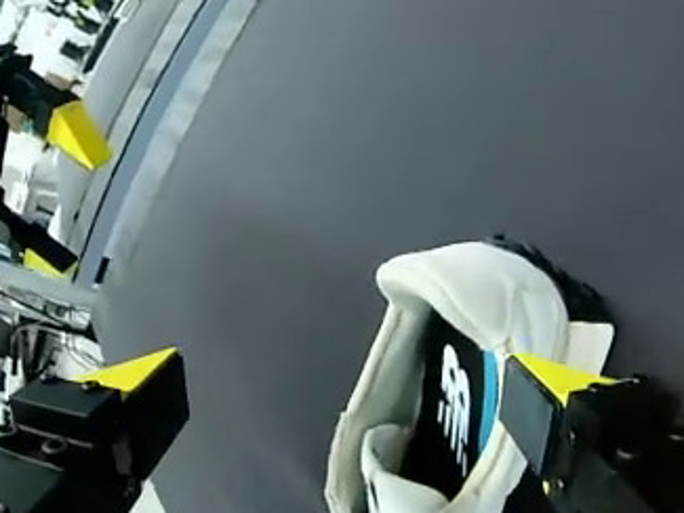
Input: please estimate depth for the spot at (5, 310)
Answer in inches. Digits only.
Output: 59.3
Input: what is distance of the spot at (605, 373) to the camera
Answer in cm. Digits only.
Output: 18.9
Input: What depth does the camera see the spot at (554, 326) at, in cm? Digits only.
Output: 15.2
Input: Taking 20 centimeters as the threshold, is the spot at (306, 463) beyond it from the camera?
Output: yes
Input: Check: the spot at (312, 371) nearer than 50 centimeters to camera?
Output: yes
